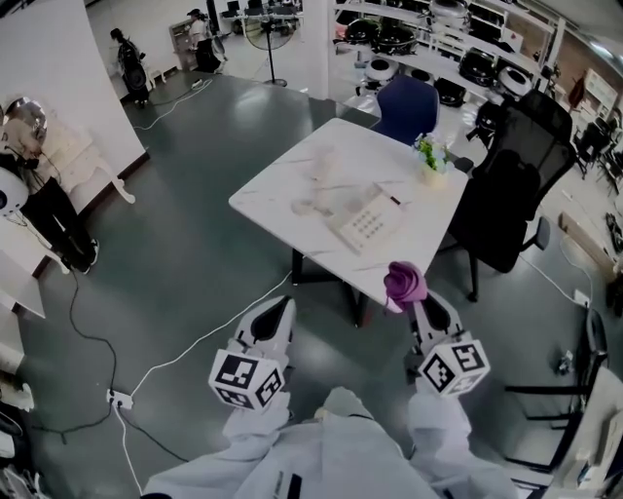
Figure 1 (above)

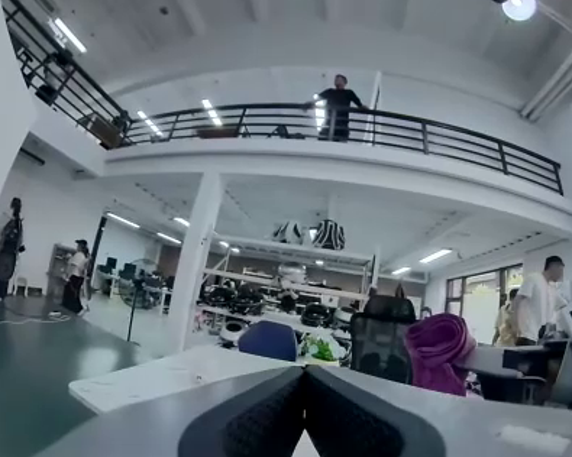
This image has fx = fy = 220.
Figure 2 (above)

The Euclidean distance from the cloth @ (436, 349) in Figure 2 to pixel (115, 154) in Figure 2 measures 15.3 ft.
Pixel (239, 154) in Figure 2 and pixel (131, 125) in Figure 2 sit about 10.5 ft from each other.
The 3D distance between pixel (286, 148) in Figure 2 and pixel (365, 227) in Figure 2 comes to 8.3 ft.
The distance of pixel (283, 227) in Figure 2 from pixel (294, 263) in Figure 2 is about 1.5 ft.
